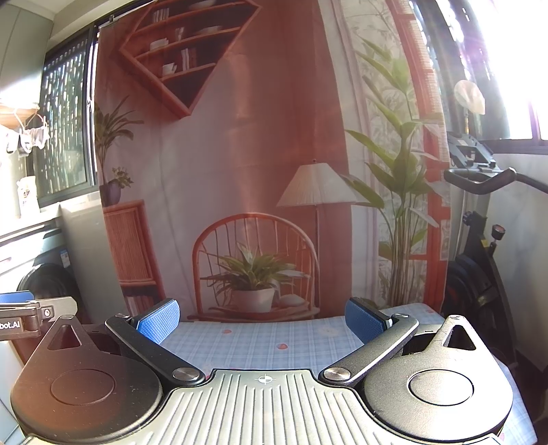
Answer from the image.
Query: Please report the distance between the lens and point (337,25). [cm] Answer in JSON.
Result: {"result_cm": 59.8}
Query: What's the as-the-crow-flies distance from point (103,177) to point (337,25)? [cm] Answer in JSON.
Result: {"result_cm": 97.9}
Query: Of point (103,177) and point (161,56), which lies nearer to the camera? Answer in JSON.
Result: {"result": "point (161,56)"}
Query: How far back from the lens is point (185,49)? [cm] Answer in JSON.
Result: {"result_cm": 66.2}
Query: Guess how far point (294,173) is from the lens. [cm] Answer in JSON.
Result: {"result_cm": 74.5}
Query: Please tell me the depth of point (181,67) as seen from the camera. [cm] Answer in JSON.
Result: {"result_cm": 68.1}
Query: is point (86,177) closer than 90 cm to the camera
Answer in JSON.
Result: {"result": false}
